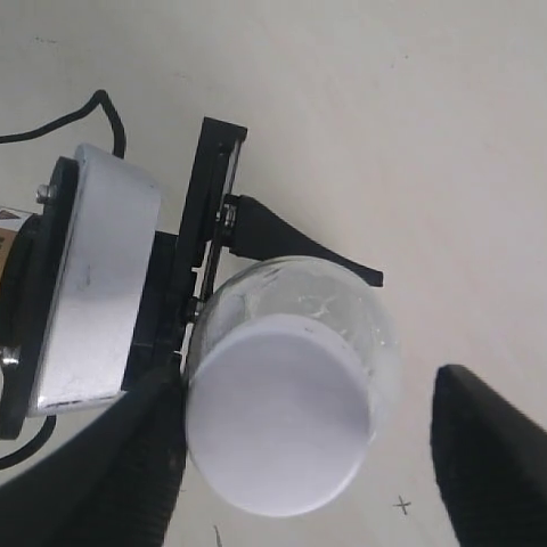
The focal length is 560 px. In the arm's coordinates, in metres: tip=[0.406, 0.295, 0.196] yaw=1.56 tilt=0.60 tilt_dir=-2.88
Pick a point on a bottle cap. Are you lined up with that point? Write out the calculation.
Bottle cap: at (278, 416)
Going straight down, the gripper lands at: (312, 408)
Offset right in the image ≈ -0.006 m
Offset up in the image ≈ -0.002 m
Image right, in the arm's axes = (cos(yaw), sin(yaw)) = (cos(1.56), sin(1.56)) = (0.011, 1.000)
Image up, in the arm's axes = (-sin(yaw), cos(yaw)) = (-1.000, 0.011)
Move = offset right · image right + offset up · image up = -0.006 · (0.011, 1.000) + (-0.002) · (-1.000, 0.011) = (0.002, -0.006) m
New position = tip + move = (0.406, 0.295) + (0.002, -0.006) = (0.408, 0.289) m
Length of the move = √(0.002² + (-0.006)²) = 0.006 m
Lined up (within 0.02 m)? 0.006 < 0.02, so yes
